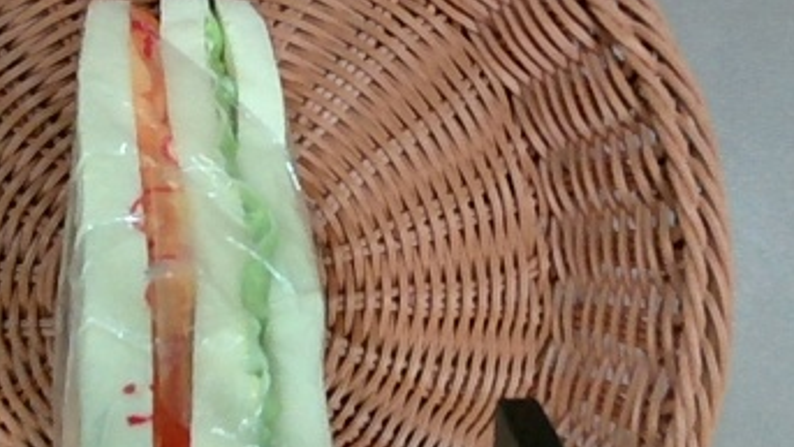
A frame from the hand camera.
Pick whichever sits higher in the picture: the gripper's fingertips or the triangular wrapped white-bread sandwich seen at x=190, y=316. the triangular wrapped white-bread sandwich seen at x=190, y=316
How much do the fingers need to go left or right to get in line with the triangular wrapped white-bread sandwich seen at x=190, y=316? left: 2.0 centimetres
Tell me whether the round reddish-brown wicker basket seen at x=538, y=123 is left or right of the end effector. right
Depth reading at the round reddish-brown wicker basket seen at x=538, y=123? 26.4 centimetres
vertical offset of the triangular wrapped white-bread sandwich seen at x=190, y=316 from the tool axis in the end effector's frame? up: 1.2 centimetres
